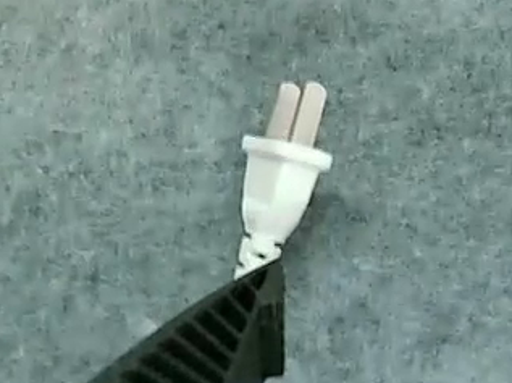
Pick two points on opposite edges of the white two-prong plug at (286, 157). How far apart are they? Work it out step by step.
Real size ≈ 4.0 cm
Endpoints: (281, 249), (291, 84)
Size in pixels = sqrt((291 - 281)^2 + (249 - 84)^2) = 165 px
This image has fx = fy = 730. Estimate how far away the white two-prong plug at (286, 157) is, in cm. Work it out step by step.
Depth = focal length * real size / size in pixels = 730 * 4.0 / 165 = 17.7 cm
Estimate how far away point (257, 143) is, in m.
0.174
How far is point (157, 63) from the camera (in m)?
0.194
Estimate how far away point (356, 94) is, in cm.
18.6
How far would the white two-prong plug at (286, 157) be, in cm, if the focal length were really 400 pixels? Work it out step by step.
Depth = focal length * real size / size in pixels = 400 * 4.0 / 165 = 9.7 cm
